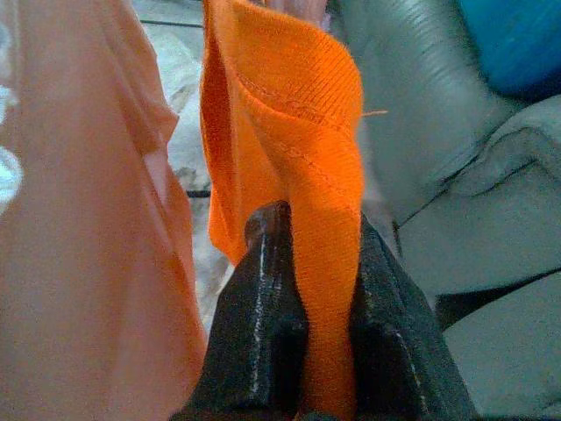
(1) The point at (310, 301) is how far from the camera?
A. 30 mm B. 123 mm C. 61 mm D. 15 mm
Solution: C
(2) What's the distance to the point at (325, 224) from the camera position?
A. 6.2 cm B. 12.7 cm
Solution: A
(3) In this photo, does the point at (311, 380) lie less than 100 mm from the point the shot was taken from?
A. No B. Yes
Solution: B
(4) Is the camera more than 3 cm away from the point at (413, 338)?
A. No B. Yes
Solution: B
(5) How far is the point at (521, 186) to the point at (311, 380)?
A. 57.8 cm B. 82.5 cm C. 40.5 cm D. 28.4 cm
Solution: A
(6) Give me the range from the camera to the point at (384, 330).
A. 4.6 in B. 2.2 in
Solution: B
